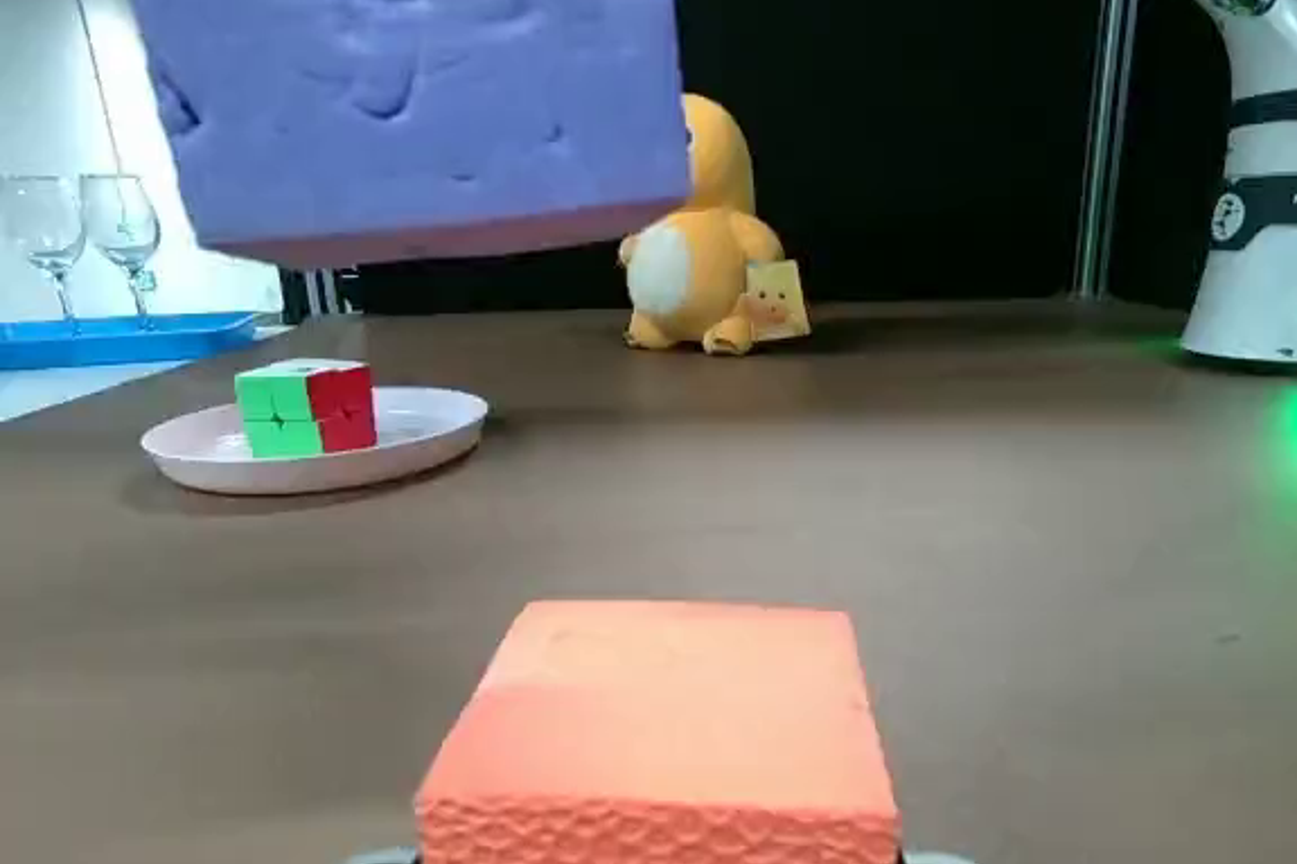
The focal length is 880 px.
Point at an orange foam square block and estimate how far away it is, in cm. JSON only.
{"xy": [659, 813], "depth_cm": 10.1}
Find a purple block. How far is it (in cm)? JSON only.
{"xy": [364, 109], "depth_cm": 22.1}
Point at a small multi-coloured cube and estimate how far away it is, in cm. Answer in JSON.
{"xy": [303, 407], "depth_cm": 46.1}
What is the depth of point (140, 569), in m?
0.35
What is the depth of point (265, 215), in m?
0.23
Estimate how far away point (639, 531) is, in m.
0.38
